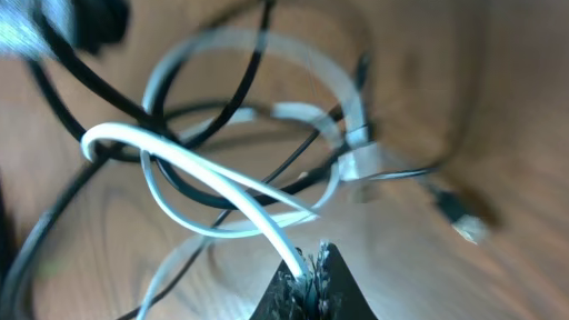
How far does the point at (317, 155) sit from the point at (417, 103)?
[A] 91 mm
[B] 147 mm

A

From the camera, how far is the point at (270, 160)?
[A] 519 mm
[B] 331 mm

B

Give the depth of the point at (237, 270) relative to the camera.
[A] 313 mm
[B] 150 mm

A

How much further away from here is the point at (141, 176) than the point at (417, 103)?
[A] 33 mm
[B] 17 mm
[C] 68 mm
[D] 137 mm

D

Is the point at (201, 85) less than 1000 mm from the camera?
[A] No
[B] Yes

B

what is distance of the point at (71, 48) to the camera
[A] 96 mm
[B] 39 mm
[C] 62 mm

A

